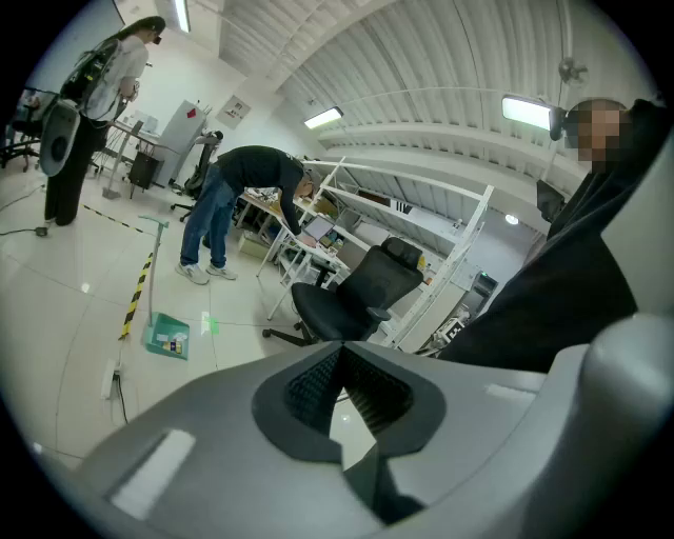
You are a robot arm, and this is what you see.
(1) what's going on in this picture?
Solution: it's a tilted fisheye view of a bright workshop or office with a few people standing around, including one leaning over a cluttered desk, plus chairs and shelving.
(2) Work out whether the black office chair seen at [358, 300] or the point at [437, 156] is the more distant one.
Solution: the point at [437, 156]
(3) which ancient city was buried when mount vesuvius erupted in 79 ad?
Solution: pompeii was buried under ash, along with nearby herculaneum.
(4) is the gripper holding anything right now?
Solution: no, it looks empty
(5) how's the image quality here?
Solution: bright, a bit soft, with fisheye distortion
